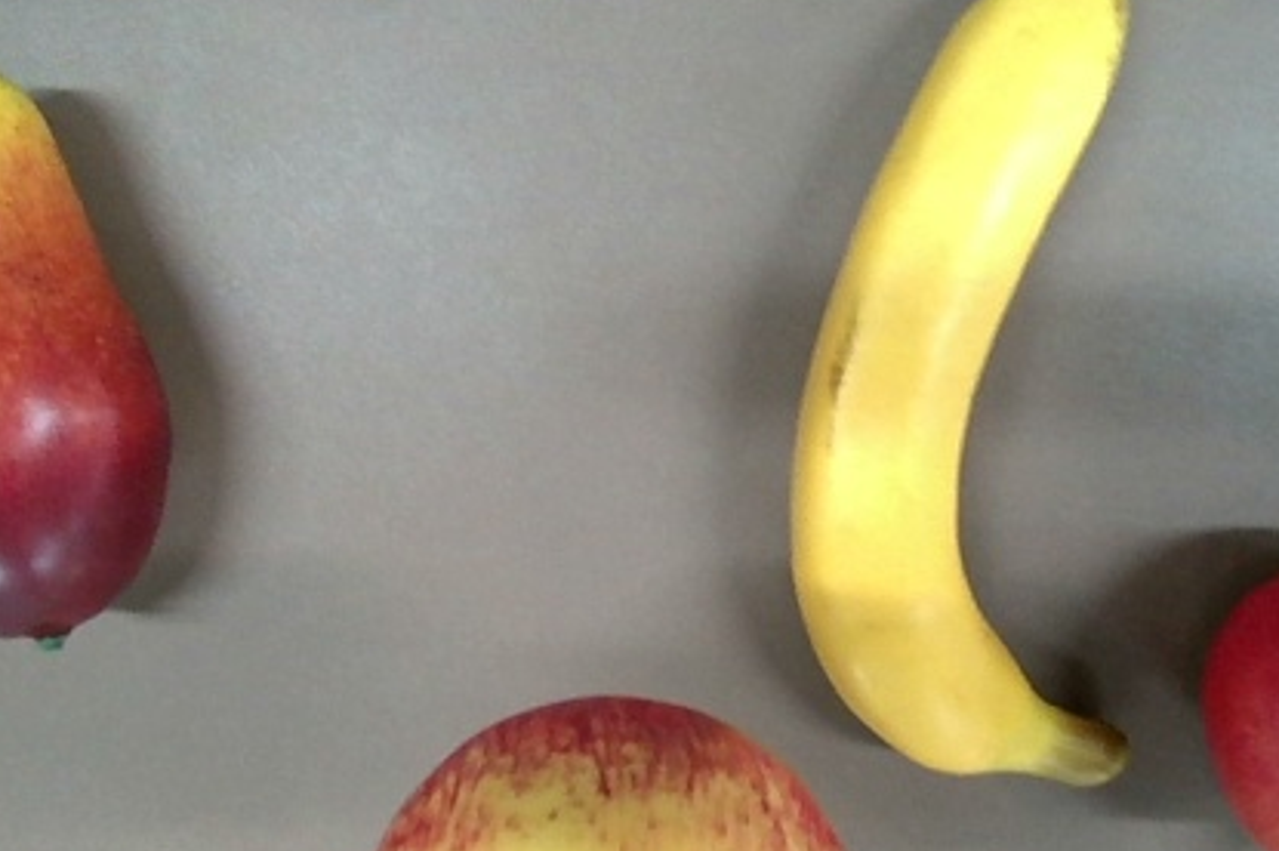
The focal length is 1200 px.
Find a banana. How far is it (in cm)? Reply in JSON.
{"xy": [1009, 106], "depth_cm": 23.9}
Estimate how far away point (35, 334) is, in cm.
24.0
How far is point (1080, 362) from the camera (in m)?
0.286
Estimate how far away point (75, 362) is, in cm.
24.6
